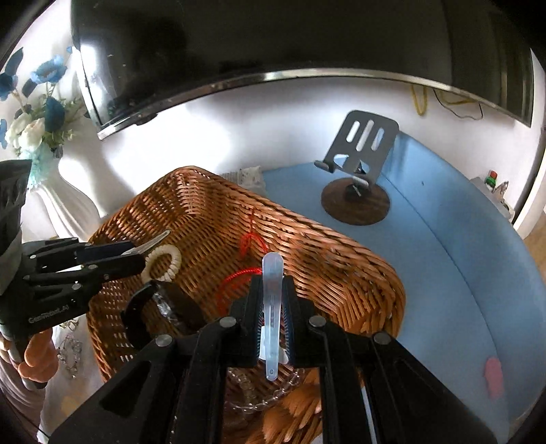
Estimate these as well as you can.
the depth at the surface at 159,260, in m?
Approx. 0.21 m
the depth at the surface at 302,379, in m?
Approx. 0.11 m
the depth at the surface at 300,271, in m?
Approx. 0.17 m
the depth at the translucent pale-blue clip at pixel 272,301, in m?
Approx. 0.11 m
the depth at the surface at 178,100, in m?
Approx. 0.16 m
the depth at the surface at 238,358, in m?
Approx. 0.06 m
